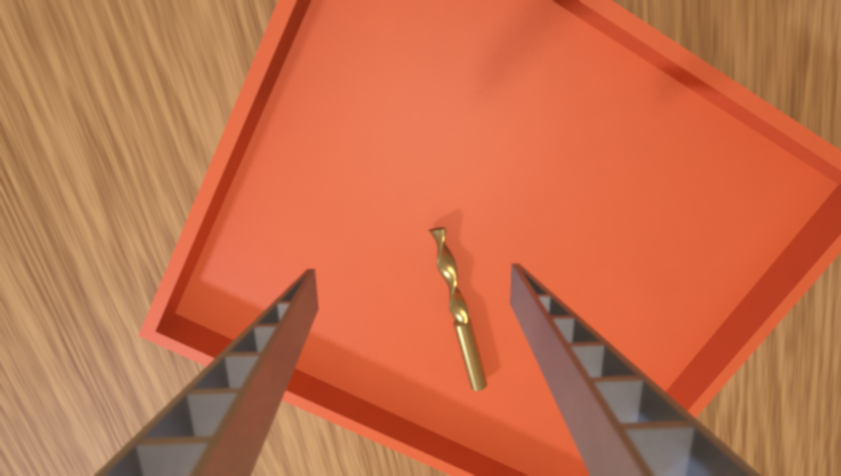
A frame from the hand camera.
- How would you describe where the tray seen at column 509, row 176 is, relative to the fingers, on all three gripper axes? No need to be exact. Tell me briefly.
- 0.04 meters right, 0.03 meters up and 0.05 meters forward, gripper frame.
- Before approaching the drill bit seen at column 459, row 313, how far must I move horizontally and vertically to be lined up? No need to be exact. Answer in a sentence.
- It needs 0.02 meters right and 0.03 meters down.
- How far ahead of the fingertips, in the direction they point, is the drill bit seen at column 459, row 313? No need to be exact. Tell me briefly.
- Close to 0.05 meters.
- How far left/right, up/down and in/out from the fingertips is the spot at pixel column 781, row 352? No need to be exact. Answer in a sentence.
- It needs 0.18 meters right, 0.06 meters down and 0.06 meters forward.
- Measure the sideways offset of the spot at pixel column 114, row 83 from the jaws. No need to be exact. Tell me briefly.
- For the spot at pixel column 114, row 83: 0.12 meters left.
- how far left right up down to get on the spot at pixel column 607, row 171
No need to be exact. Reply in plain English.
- 0.08 meters right and 0.03 meters up to line up with the spot at pixel column 607, row 171.
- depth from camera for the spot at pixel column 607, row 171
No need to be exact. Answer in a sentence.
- It's 0.20 meters away.
